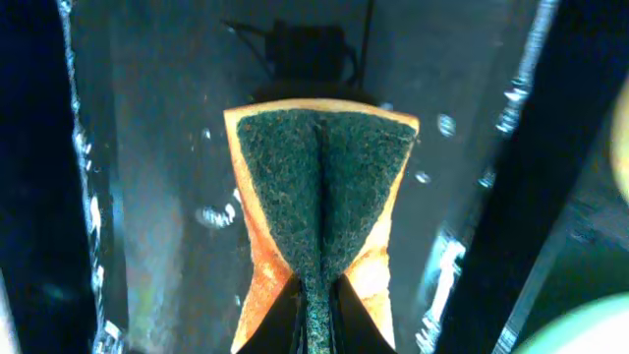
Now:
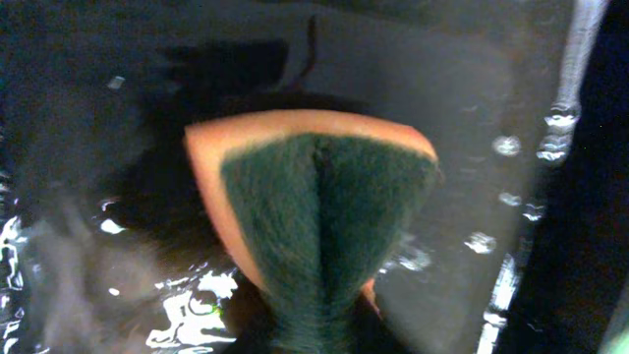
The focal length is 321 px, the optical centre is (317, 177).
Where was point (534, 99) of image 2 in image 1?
[496, 74]
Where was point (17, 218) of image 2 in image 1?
[90, 160]
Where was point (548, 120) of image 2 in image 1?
[508, 94]
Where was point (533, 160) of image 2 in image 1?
[495, 132]
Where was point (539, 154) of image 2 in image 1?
[501, 126]
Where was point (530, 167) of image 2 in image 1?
[493, 138]
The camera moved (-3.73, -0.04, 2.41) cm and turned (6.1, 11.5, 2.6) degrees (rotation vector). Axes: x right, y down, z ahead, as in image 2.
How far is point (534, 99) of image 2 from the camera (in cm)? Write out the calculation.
Same point in image 1: (496, 74)
Lens distortion: small
With the camera's turn undone = (496, 74) rotated by (-6.1, -11.5, -2.6) degrees = (412, 112)
Parallax in x = 412 - 534 = -122 px
Pixels from centre = 412 - 317 = 95 px
Depth = (focal length × move right - pixels from centre × move ahead) / parallax = (321 × (-3.73) - 95 × 2.41) / (-122) = (-1197.33 - 228.95) / (-122) = -1426.28 / (-122) = 11.7 cm
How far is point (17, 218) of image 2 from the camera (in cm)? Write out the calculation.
Same point in image 1: (90, 160)
Lens distortion: small
With the camera's turn undone = (90, 160) rotated by (-6.1, -11.5, -2.6) degrees = (-25, 208)
Parallax in x = -25 - 17 = -42 px
Pixels from centre = -25 - 317 = -342 px
Depth = (focal length × move right - pixels from centre × move ahead) / parallax = (321 × (-3.73) - (-342) × 2.41) / (-42) = (-1197.33 - (-824.22)) / (-42) = -373.11 / (-42) = 8.9 cm
